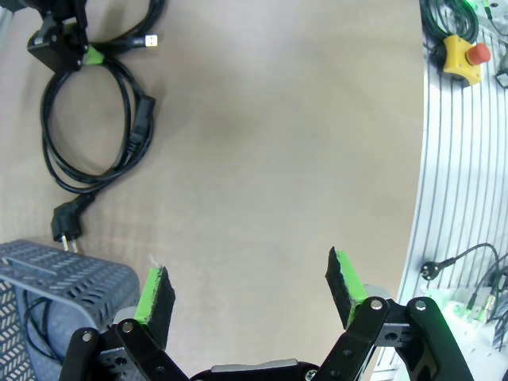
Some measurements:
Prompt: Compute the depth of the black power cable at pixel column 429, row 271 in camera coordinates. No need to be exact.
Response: roughly 43 cm

